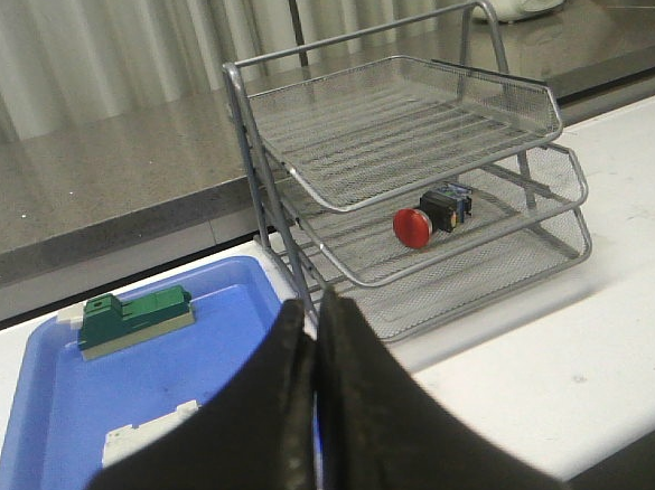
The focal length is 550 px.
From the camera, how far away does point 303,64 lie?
135.7 cm

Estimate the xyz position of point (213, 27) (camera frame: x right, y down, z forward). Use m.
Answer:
(-0.267, -0.508, 1.257)

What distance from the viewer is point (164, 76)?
4.053 ft

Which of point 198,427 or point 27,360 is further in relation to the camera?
point 27,360

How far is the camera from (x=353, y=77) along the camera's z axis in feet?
2.45

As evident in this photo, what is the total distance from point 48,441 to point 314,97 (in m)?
0.50

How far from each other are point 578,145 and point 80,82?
1.01 metres

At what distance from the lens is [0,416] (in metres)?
0.55

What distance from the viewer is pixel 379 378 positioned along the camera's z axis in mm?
86

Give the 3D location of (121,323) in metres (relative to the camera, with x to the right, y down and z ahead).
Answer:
(-0.218, 0.083, 0.588)

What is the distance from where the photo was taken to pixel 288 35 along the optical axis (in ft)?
4.29

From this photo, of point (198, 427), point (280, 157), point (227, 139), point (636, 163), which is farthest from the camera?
point (227, 139)

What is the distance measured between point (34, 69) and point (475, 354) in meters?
1.10

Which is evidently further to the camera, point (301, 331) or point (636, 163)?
point (636, 163)

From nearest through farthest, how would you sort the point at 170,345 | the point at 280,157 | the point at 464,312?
the point at 280,157, the point at 464,312, the point at 170,345

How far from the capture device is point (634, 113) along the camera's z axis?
910 mm

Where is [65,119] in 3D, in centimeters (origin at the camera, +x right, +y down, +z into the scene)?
(-59.0, -28.4, 122.5)

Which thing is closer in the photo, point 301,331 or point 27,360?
point 301,331

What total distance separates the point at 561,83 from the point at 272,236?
0.52 metres

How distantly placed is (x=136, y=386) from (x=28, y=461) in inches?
4.24

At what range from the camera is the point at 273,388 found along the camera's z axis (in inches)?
3.27

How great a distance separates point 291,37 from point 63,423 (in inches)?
41.42

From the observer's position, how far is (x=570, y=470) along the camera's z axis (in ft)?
1.28
